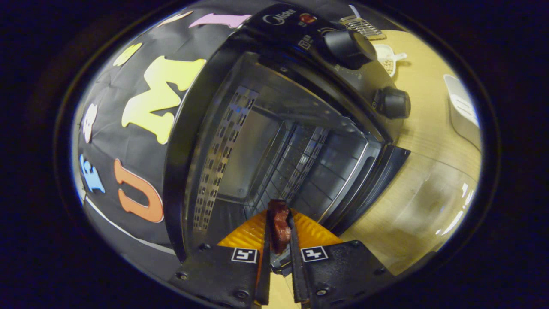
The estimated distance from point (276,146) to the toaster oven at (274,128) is 47 millimeters.
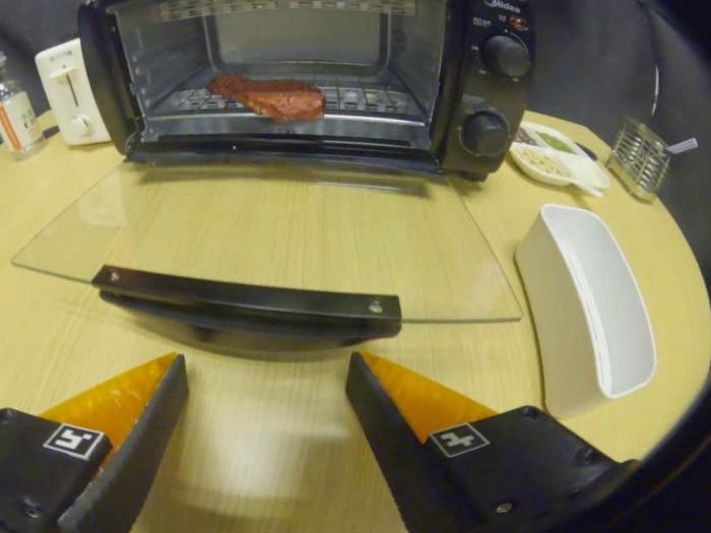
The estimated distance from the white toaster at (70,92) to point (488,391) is 473 millimeters.
